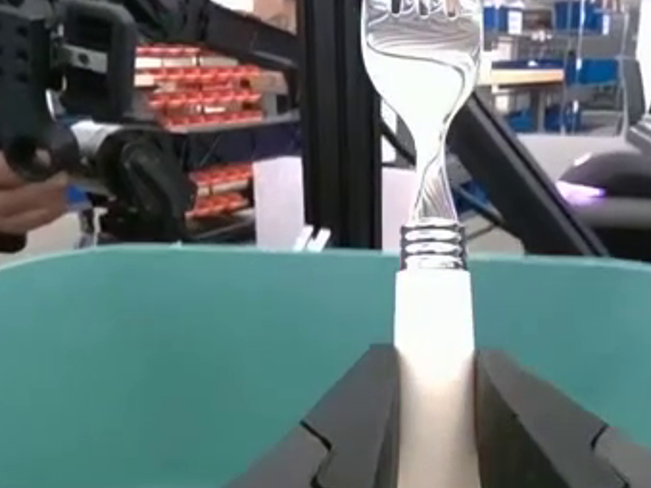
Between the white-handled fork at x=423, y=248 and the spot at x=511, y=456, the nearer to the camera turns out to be the spot at x=511, y=456.
